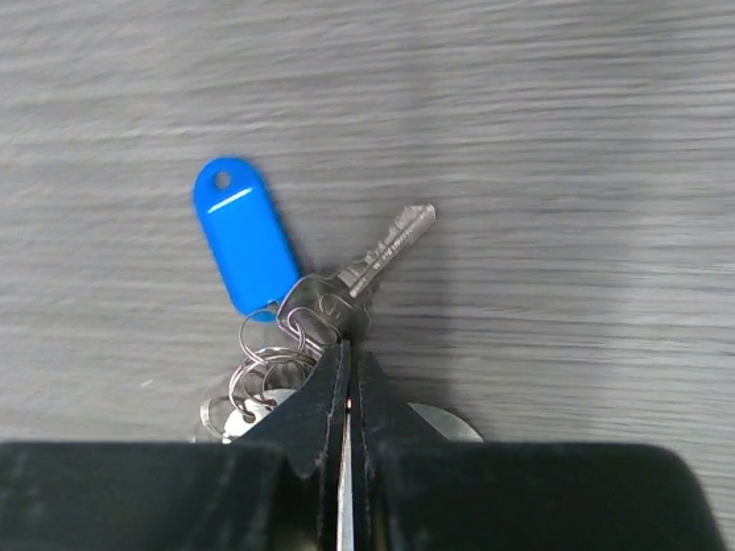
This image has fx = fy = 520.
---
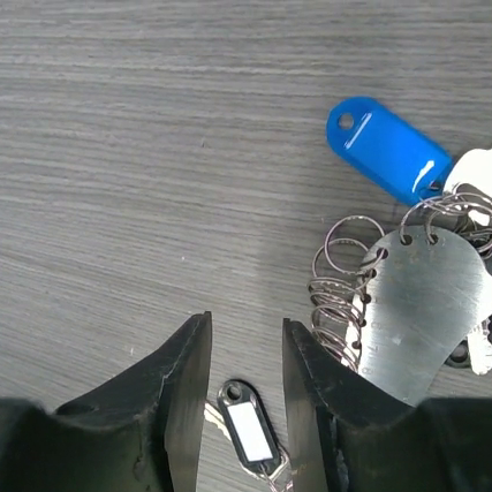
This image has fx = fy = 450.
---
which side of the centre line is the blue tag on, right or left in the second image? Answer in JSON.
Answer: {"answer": "right"}
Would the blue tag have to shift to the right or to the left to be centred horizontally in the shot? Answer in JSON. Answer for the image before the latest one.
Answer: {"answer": "right"}
